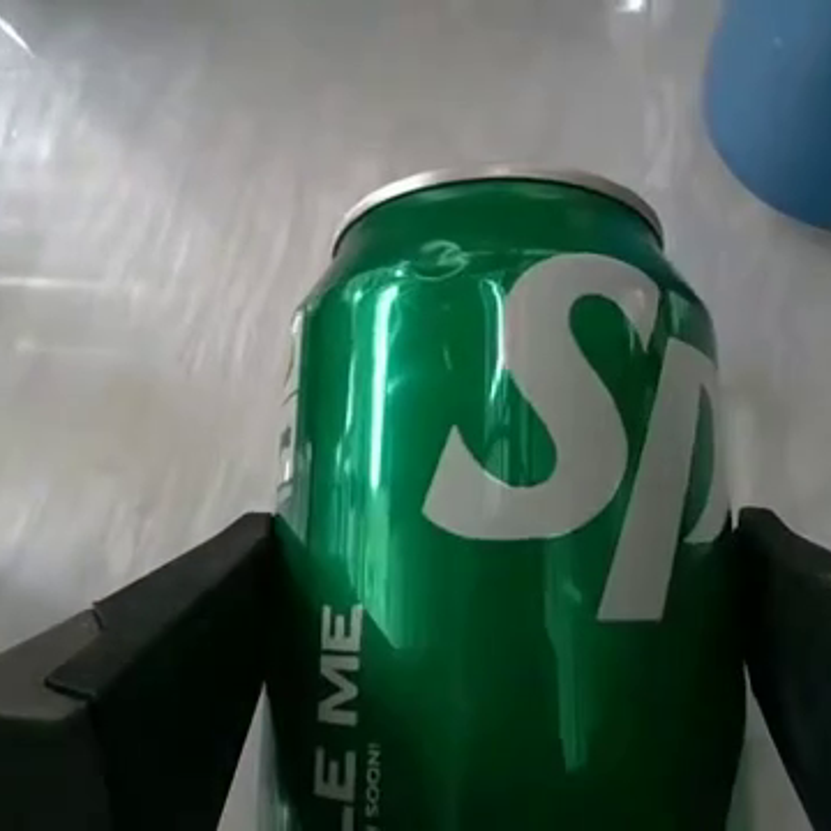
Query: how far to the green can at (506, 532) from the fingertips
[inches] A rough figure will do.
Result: 1 inch
